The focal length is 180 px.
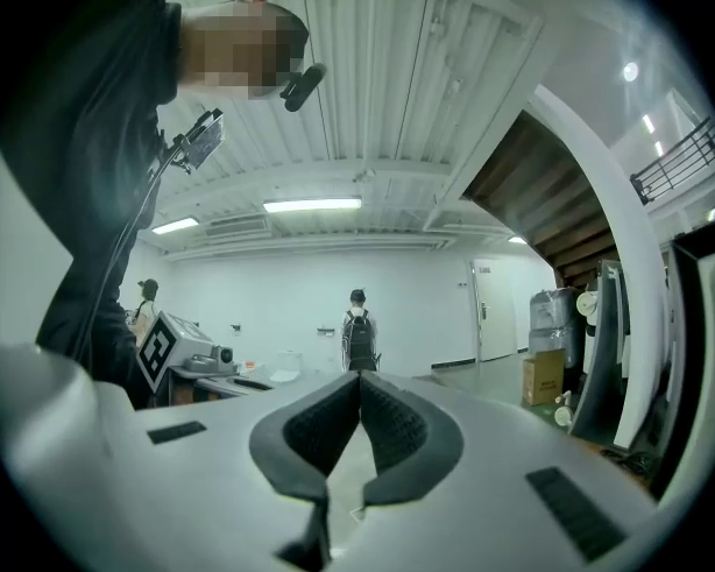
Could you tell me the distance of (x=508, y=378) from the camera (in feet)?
5.884

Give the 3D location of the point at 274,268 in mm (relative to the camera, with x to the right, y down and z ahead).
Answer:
(-1600, -338, 3207)

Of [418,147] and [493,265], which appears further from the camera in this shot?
[493,265]

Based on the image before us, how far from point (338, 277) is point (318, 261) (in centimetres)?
49.5

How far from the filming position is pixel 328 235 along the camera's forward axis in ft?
9.592

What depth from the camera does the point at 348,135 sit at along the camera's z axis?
146.3 centimetres

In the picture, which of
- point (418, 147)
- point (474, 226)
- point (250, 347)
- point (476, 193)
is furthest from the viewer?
point (250, 347)

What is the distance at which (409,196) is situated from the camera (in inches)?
91.31

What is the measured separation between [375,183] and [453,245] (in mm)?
2128

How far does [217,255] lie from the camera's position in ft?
10.657

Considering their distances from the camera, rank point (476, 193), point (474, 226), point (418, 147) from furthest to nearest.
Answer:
point (474, 226) → point (476, 193) → point (418, 147)

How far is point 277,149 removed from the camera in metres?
1.541

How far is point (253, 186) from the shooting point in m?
1.770

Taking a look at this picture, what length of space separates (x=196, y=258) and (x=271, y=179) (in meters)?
3.286

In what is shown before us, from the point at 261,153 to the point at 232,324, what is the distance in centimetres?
297.9

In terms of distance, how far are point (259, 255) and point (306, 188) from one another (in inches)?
73.25

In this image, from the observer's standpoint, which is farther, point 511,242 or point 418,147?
point 511,242

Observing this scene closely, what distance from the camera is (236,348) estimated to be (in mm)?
2877

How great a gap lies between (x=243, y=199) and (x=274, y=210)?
2.277ft

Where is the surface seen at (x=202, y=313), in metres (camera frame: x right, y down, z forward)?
(-3.299, 0.582, 3.015)

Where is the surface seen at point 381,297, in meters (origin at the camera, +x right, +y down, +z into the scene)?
(0.417, 0.204, 3.058)

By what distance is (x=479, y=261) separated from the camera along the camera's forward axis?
10.349 ft

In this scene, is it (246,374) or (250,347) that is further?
(250,347)
